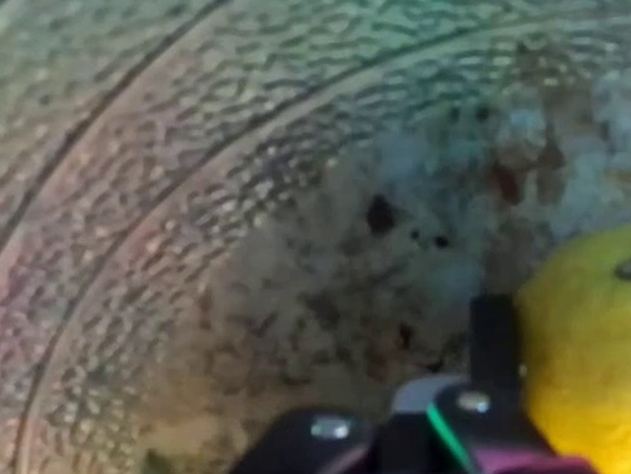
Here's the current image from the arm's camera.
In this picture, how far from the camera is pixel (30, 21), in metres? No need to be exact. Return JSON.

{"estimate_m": 0.13}

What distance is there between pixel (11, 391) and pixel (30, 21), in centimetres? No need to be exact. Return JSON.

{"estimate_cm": 8}

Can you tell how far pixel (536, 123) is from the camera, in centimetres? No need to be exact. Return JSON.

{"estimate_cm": 19}

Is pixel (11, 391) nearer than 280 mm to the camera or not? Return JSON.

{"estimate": true}

